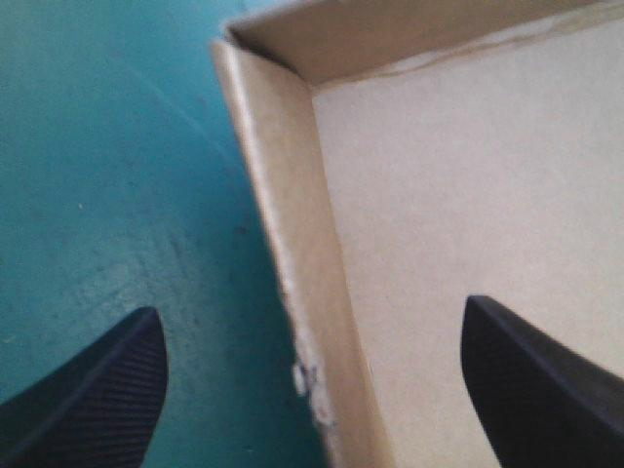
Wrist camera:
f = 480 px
Estimate the camera's range to pixel 311,448. Report lengths in mm.
210 millimetres
Has pixel 145,238 got more than 500 millimetres of space between it and the camera? Return a boolean.
false
how far away is pixel 521,134 from the camera in this shot
Report lengths in mm.
180 millimetres
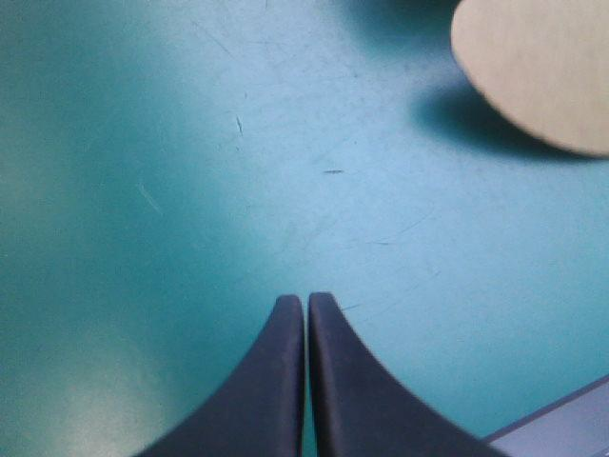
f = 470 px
Estimate the camera's range to pixel 270,91. Report lengths in mm.
231 millimetres
Has pixel 47,19 got more than 500 millimetres of space between it and the camera? Return a boolean.
false
how far away is pixel 257,151 from the camera in this shot
Report lengths in mm.
224 millimetres
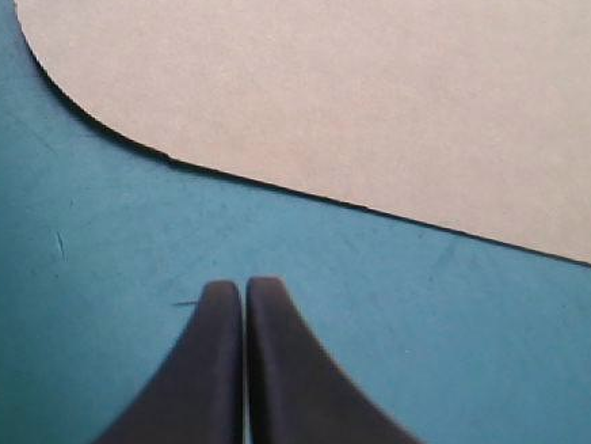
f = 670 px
Estimate the camera's range to pixel 452,117. Report lengths in mm.
288 millimetres
Has pixel 427,6 got more than 600 millimetres of space between it and the camera? Return a boolean.
false
how far away is pixel 572,25 from the camera in this shot
Report lengths in mm.
318 millimetres
